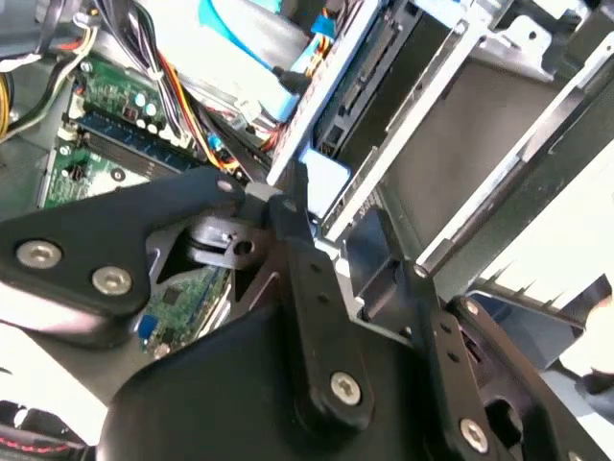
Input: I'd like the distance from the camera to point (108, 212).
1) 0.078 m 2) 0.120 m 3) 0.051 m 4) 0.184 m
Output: 1
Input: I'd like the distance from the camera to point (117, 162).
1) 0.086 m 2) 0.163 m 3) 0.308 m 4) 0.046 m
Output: 3
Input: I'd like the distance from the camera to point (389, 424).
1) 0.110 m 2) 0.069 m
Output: 2
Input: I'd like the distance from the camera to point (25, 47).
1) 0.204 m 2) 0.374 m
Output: 1
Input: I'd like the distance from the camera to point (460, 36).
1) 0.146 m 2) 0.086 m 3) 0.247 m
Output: 1
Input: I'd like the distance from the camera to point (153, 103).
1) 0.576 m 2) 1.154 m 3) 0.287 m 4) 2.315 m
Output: 3
